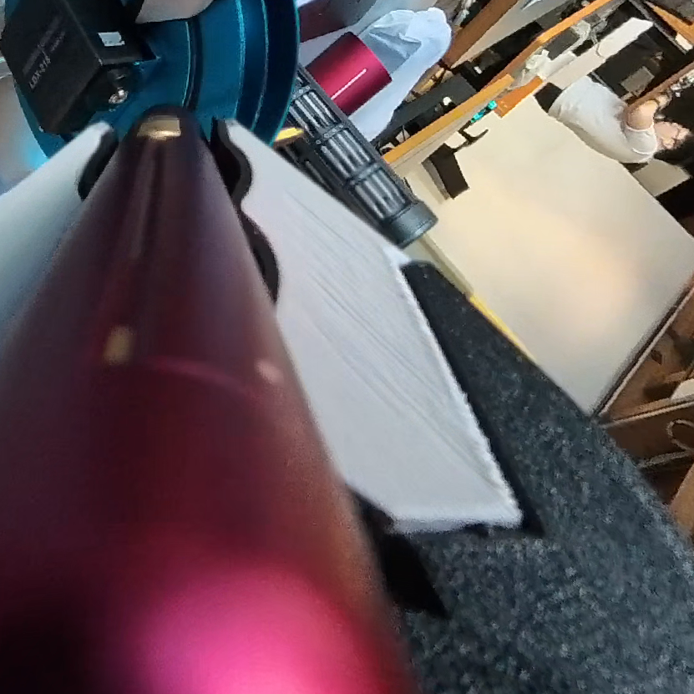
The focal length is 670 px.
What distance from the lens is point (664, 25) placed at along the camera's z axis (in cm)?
402.5

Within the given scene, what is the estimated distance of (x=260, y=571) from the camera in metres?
0.046

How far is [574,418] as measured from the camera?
0.277 ft

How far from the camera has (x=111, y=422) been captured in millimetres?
51

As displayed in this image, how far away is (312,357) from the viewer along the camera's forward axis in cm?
8.2

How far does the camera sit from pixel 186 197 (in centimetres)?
8.4

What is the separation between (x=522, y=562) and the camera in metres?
0.071

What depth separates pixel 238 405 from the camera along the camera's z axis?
2.14 inches
